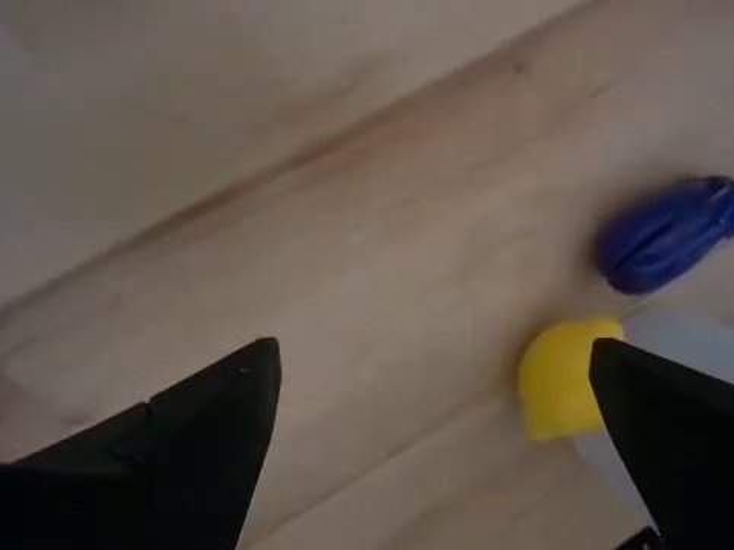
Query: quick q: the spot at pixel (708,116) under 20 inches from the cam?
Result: yes
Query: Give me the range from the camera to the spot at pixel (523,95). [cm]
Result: Roughly 17.2 centimeters.
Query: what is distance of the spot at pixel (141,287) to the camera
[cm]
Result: 15.9 centimeters from the camera.
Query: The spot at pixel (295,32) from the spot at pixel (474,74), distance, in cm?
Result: Close to 6.0 centimeters.
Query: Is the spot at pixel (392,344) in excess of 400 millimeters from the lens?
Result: no
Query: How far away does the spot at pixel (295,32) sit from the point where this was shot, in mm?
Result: 142 millimeters.
